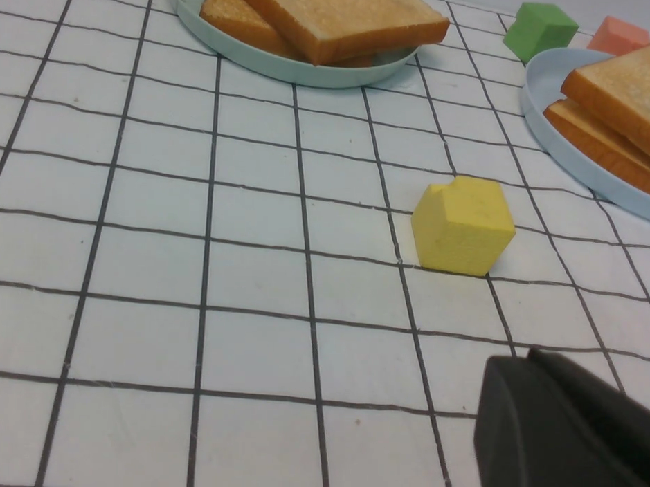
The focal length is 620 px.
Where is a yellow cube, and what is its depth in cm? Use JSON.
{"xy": [464, 225], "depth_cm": 29.3}
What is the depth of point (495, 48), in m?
0.507
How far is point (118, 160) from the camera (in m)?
0.313
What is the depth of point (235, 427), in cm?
23.2
